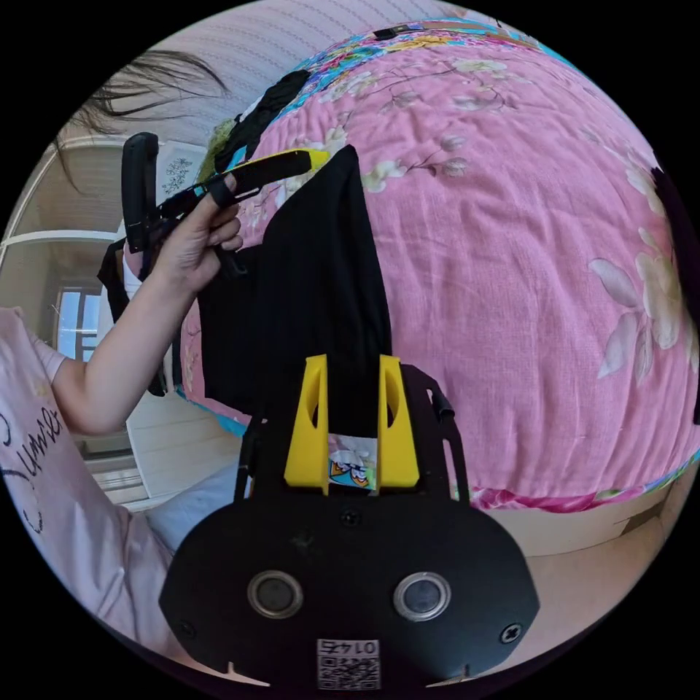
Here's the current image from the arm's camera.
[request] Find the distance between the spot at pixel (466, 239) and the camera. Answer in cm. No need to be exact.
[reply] Around 13 cm.
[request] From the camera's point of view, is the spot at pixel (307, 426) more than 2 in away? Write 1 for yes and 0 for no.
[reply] 1
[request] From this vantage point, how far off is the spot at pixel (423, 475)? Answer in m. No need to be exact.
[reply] Its depth is about 0.06 m.
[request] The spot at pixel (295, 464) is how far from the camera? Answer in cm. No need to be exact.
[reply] Close to 6 cm.
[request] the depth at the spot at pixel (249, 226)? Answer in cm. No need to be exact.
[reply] 36 cm from the camera.
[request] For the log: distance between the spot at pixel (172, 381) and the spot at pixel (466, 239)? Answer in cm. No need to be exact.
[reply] 112 cm or so.
